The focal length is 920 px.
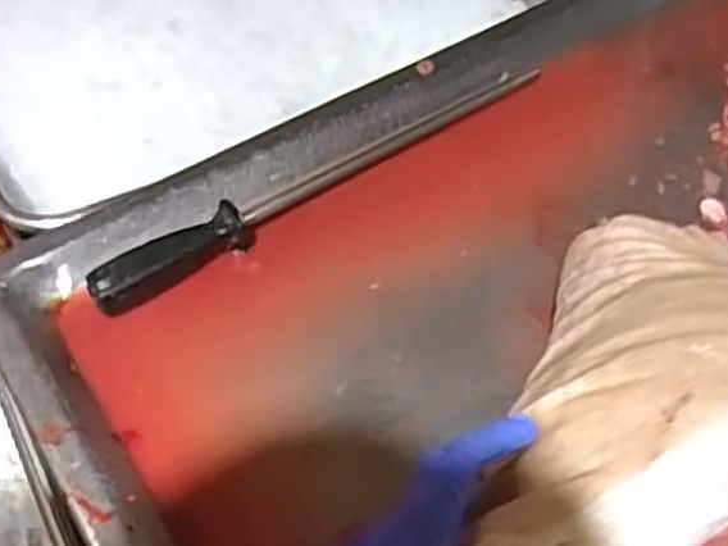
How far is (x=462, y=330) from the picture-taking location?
65.1cm

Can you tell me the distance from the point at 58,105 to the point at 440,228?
48.1cm

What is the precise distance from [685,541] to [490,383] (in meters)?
0.224

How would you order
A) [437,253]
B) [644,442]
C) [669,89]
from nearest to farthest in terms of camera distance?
[644,442] < [437,253] < [669,89]

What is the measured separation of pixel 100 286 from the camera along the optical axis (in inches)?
24.88

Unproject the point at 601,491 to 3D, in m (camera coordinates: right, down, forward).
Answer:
(0.112, 0.103, 0.435)

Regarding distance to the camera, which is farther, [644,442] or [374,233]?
[374,233]

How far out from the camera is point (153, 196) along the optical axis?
2.287 feet

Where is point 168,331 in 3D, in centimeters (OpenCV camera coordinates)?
(-13.6, 4.0, 63.9)

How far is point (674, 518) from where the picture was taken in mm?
418

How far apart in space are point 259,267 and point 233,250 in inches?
0.88

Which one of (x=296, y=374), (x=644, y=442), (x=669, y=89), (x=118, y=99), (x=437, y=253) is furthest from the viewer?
(x=118, y=99)

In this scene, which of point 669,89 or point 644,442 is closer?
point 644,442

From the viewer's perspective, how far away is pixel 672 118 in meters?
0.757

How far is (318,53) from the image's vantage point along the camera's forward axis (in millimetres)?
1028

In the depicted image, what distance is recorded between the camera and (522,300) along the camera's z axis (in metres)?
0.662

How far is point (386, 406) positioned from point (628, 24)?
1.393ft

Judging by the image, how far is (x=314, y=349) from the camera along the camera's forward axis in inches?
25.03

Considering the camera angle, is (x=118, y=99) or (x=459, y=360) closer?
(x=459, y=360)

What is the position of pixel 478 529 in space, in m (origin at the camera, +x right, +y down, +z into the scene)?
(0.055, 0.122, 0.441)

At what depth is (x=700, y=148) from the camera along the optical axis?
0.744 meters

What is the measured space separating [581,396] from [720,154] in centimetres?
35.2

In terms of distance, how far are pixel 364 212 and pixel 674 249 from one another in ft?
0.803
